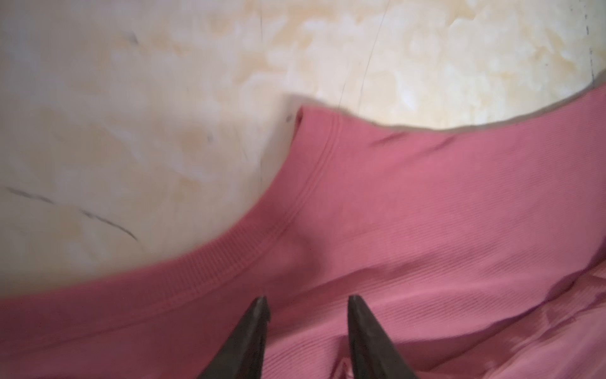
Q1. What's nearer the camera in this picture, pixel (298, 243) or pixel (513, 154)?
A1. pixel (298, 243)

Q2. depth from camera for pixel (73, 171)
A2. around 3.6 in

Q3. Depth estimate for pixel (446, 55), please.
A3. around 5.8 in

Q4. Quick check: how far is pixel (298, 243) from pixel (504, 352)?
A4. around 6.0 in

Q5. what depth is pixel (504, 352) at
A5. around 5.4 in

